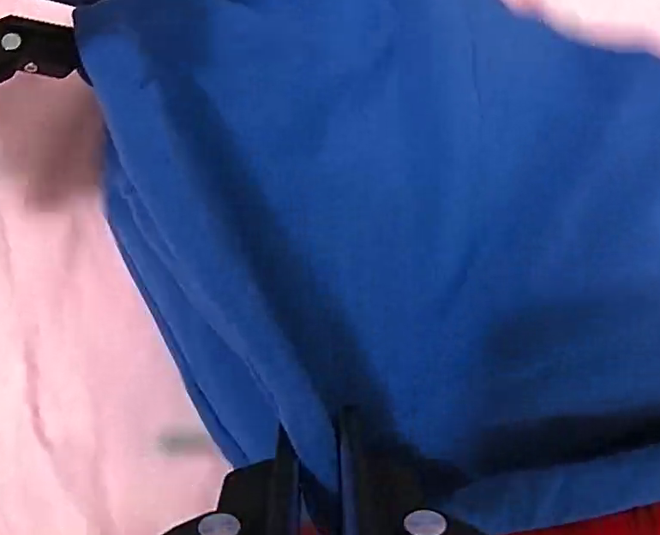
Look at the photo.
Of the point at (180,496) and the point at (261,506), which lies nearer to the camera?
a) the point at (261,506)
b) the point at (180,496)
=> a
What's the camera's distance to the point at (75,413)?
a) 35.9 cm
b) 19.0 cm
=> b
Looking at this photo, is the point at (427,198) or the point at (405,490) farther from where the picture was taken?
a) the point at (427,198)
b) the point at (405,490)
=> a
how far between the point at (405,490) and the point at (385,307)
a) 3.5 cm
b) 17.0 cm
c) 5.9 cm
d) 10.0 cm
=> c
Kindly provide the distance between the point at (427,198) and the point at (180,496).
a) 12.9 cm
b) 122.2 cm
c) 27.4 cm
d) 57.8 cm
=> a
